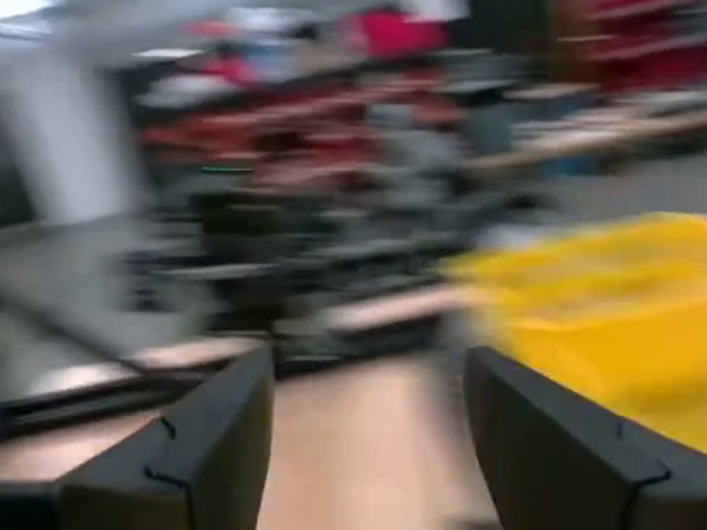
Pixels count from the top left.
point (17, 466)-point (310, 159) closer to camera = point (17, 466)
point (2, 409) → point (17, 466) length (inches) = 3.7
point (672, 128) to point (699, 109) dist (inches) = 7.0
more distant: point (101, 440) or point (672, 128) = point (672, 128)
